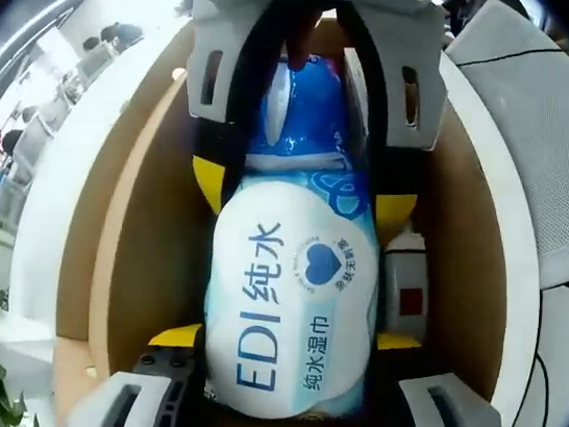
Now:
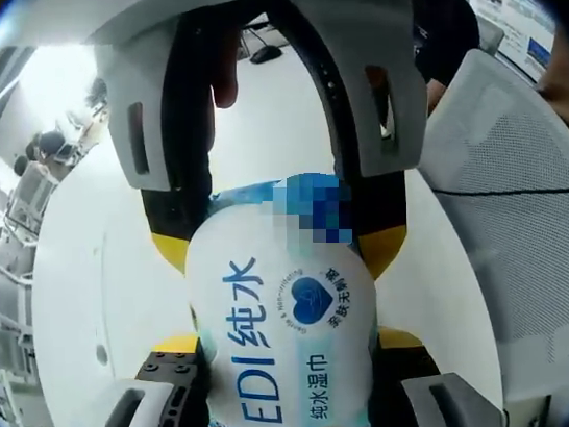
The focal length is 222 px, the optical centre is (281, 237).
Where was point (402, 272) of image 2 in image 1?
hidden
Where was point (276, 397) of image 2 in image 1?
moved
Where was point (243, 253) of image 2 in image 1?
moved
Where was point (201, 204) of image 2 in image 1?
moved
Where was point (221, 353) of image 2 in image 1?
moved
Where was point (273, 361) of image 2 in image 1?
moved
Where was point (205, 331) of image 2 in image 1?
moved
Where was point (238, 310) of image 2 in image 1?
moved
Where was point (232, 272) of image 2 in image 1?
moved
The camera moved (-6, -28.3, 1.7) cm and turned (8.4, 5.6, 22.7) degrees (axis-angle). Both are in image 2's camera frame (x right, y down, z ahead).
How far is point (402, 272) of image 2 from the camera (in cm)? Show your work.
In image 1: hidden, so can't triangulate
Depth by eye: about 22.6 cm
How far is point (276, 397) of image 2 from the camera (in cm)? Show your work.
In image 1: it moved, so can't triangulate
Depth by eye: about 6.5 cm
